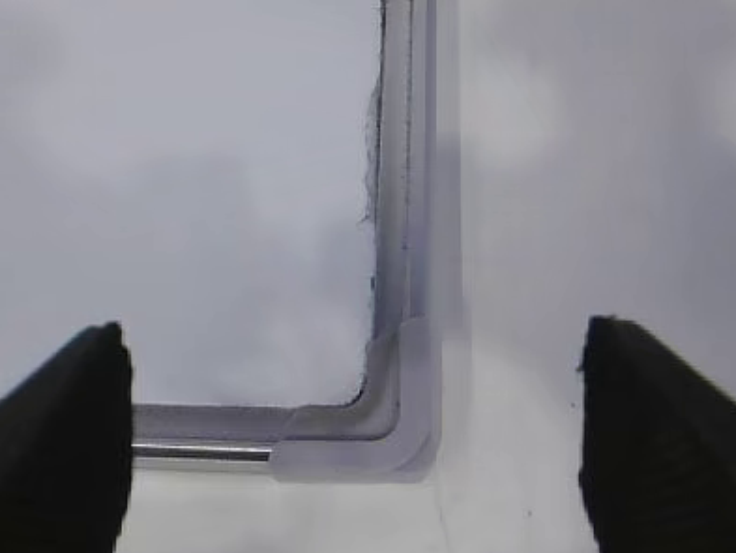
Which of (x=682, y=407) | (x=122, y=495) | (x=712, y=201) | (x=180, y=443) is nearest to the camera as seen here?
(x=682, y=407)

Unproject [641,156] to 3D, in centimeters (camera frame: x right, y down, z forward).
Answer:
(10.0, -4.4, 33.4)

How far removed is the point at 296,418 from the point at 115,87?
14.8 cm

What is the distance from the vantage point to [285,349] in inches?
11.79

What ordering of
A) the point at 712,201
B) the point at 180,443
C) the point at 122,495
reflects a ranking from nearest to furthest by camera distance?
1. the point at 122,495
2. the point at 180,443
3. the point at 712,201

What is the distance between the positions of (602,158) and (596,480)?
9.22 inches

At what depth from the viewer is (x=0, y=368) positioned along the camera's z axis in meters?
0.302

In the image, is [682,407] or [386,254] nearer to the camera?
[682,407]

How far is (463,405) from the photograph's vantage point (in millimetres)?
302

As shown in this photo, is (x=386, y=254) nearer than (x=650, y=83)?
Yes

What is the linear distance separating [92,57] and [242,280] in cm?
11.4

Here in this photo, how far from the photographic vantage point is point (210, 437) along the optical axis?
28.6 centimetres

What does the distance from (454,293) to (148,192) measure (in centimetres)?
11.4

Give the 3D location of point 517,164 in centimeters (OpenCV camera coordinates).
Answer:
(5.5, -4.1, 33.5)

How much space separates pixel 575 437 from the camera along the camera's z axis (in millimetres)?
296

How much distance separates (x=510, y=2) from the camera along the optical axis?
0.364 metres

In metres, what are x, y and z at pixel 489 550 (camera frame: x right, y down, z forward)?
(0.036, 0.081, 0.285)

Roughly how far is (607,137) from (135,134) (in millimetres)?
174

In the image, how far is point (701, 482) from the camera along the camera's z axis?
89mm

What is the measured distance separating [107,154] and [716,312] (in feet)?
0.719

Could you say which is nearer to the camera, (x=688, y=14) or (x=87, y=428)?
(x=87, y=428)

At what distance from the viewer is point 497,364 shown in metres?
0.306

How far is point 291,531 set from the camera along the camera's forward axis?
0.949 feet
